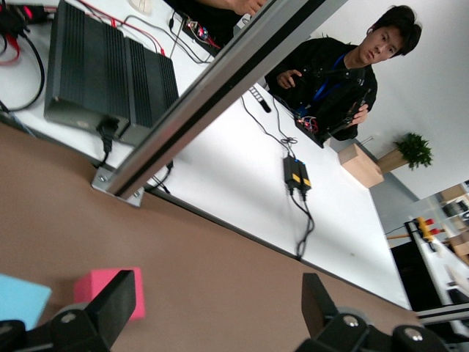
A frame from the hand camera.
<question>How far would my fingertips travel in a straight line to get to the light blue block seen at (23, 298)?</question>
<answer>Roughly 9.1 in</answer>
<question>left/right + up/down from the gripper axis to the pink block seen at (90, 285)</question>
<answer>Left by 6.2 in / down by 2.9 in</answer>
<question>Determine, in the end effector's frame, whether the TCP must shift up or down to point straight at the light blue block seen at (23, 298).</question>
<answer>Down</answer>
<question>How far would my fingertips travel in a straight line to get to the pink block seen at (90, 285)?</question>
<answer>Roughly 9.1 in</answer>
